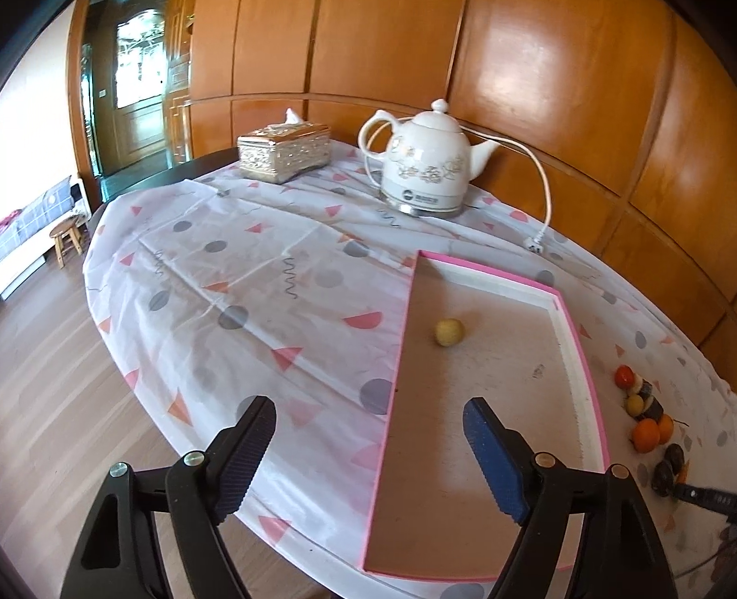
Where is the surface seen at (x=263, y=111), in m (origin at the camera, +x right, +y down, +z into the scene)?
(-0.320, -0.587, 0.709)

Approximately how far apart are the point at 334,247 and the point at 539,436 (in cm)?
30.2

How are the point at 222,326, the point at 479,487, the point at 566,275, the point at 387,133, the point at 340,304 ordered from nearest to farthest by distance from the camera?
1. the point at 479,487
2. the point at 222,326
3. the point at 340,304
4. the point at 566,275
5. the point at 387,133

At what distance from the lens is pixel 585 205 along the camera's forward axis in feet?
1.342

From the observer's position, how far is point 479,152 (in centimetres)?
40.9

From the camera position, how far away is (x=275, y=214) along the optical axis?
1.318ft

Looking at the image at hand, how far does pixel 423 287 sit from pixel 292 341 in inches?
5.93

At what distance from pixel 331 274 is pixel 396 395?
0.157m

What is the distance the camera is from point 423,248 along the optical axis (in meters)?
0.369

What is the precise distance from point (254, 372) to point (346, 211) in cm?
29.3

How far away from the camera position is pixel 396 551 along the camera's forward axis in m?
0.125

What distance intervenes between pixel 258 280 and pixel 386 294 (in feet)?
0.447

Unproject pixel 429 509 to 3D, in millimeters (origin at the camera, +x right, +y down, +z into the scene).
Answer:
(40, 134, 147)

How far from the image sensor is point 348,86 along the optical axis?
0.547m

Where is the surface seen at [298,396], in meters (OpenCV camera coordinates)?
(-0.052, 0.071, 0.202)

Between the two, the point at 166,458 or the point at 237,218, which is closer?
the point at 166,458

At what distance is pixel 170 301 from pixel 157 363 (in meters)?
0.071

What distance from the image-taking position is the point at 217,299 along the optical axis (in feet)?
0.866

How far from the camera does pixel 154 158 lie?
258.3 centimetres

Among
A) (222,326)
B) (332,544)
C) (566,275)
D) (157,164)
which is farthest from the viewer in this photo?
(157,164)

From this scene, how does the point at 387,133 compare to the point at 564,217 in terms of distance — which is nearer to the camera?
the point at 564,217

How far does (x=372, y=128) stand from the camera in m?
0.538
